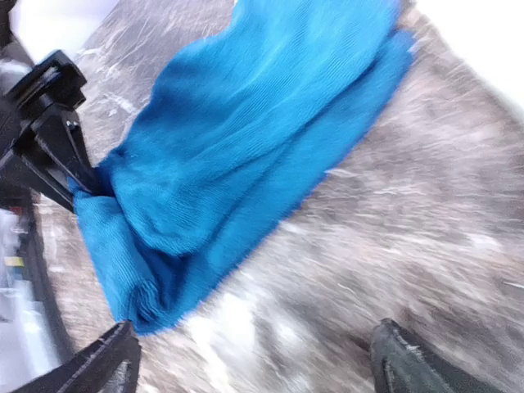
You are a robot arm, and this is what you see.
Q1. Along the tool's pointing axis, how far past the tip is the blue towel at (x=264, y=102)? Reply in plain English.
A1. Projected onto the approach axis, the distance from the fingertips to the blue towel at (x=264, y=102) comes to 9.3 centimeters.

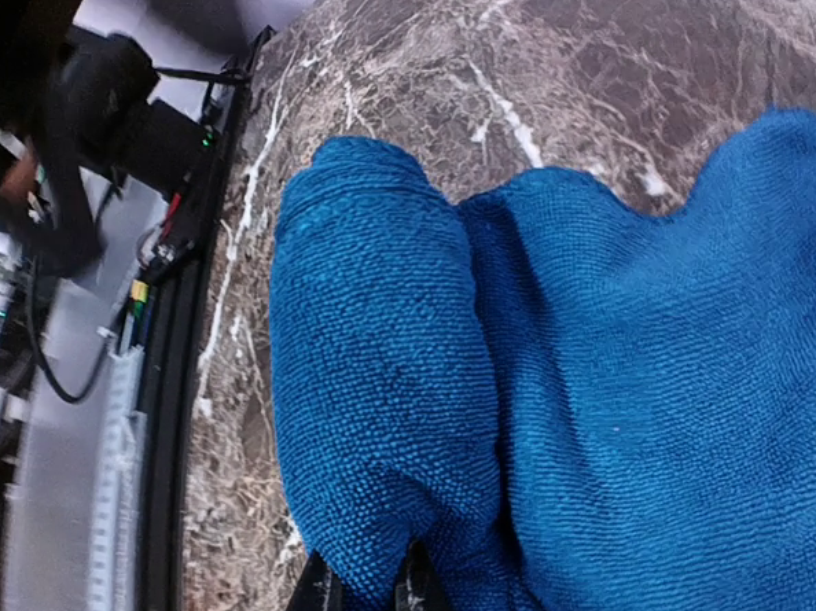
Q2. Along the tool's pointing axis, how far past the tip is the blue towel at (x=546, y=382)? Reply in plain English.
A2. Projected onto the approach axis, the distance from the fingertips to the blue towel at (x=546, y=382) comes to 1.7 centimeters.

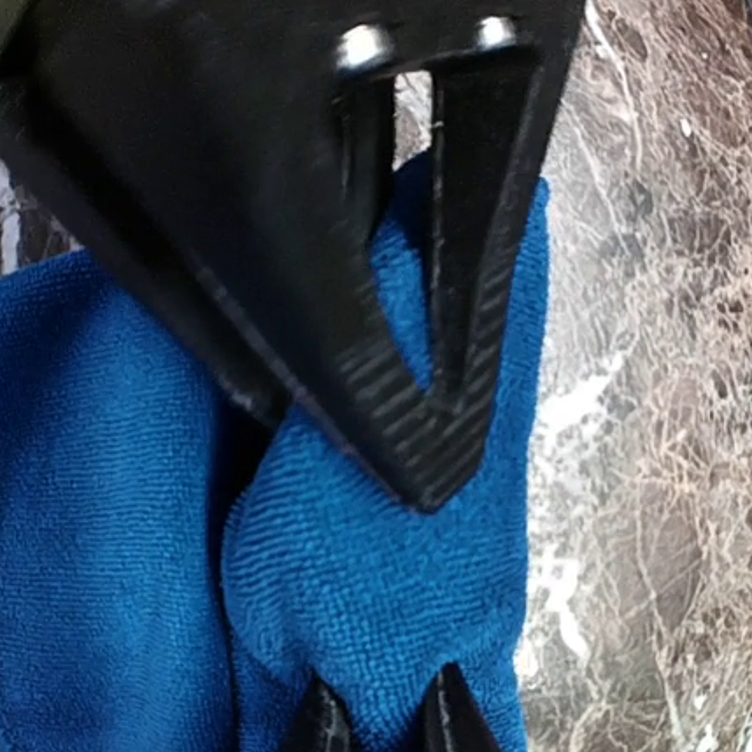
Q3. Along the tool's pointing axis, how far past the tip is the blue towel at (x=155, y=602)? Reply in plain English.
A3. Projected onto the approach axis, the distance from the fingertips to the blue towel at (x=155, y=602) comes to 1.0 centimeters.

